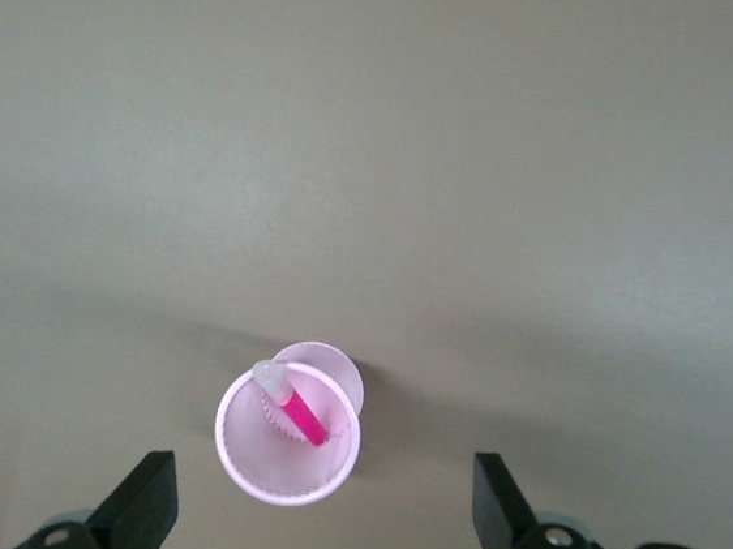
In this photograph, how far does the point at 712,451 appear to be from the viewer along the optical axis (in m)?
0.378

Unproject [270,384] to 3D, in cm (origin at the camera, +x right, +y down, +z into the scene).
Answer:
(-5.6, 6.4, 29.2)

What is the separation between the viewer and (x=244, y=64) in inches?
15.24

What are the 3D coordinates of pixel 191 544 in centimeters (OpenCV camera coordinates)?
(-14.4, 22.1, 40.1)

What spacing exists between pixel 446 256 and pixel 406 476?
17.4 centimetres

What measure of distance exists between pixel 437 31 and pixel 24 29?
12.65 inches

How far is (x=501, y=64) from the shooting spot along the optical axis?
37.7 centimetres

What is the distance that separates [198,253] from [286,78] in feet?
0.490

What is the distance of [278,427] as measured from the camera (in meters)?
0.386

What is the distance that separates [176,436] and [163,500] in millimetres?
285

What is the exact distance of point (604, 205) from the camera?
37.6 centimetres

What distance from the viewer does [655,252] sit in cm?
37.6

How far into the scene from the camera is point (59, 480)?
0.405 metres

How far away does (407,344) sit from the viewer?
387 millimetres

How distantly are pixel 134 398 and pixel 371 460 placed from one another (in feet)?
0.644

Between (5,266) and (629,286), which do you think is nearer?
(629,286)

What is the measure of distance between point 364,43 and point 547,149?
15.7 cm

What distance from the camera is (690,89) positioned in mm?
371

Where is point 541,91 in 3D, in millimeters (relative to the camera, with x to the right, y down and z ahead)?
(129, -134, 377)
